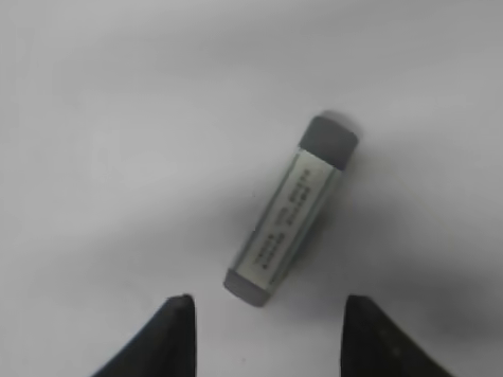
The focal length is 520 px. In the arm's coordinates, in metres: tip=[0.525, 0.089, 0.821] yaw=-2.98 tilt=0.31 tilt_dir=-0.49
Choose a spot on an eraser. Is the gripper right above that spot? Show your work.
Eraser: pixel (291, 209)
Going straight down, the gripper lands at: (302, 279)
Error right in the image: about -0.001 m
Error up in the image: about 0.025 m
Image right, in the arm's axes = (cos(yaw), sin(yaw)) = (cos(-2.98), sin(-2.98)) = (-0.987, -0.161)
Image up, in the arm's axes = (-sin(yaw), cos(yaw)) = (0.161, -0.987)
Move = error right * image right + error up * image up = -0.001 * (-0.987, -0.161) + 0.025 * (0.161, -0.987) = (0.005, -0.025) m
Target = tip + move = (0.525, 0.089) + (0.005, -0.025) = (0.530, 0.064) m
Length of the move = sqrt(0.005^2 + (-0.025)^2) = 0.025 m
Lined up (within 0.02 m)? 0.025 >= 0.02, so no
